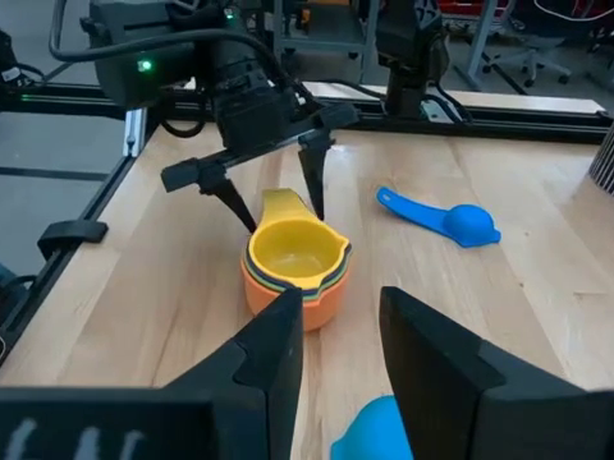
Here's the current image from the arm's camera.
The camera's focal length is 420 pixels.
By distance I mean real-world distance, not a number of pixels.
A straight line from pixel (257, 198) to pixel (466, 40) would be 156 inches long.
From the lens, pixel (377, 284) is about 15 inches away.
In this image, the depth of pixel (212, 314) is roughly 13 inches.
